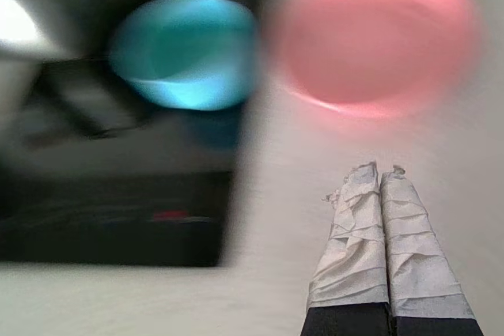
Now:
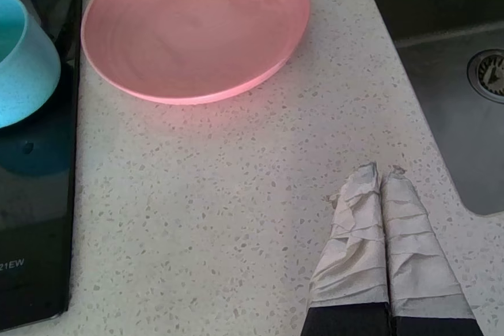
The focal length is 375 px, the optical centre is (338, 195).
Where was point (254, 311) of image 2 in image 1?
hidden
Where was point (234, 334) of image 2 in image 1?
hidden
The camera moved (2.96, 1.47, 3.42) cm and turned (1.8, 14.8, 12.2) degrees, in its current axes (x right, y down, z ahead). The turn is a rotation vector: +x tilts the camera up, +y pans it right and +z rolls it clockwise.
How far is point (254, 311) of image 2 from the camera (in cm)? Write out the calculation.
Match in image 1: hidden, so can't triangulate
Depth ≈ 25.0 cm
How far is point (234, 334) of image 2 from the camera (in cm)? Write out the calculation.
Match in image 1: hidden, so can't triangulate
Depth ≈ 24.4 cm
